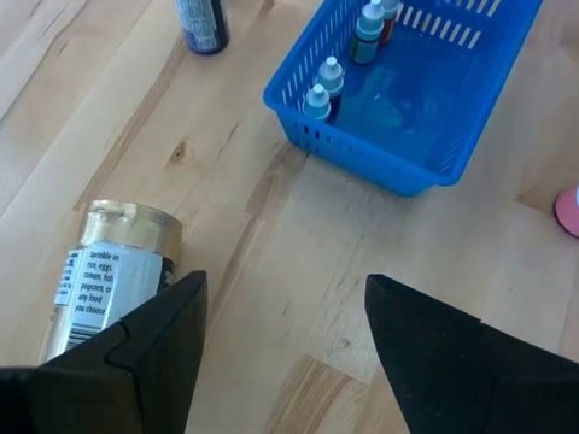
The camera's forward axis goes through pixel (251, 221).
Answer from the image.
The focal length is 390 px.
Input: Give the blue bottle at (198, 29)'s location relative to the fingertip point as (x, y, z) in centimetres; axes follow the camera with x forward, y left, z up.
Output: [16.9, 4.8, 15.6]
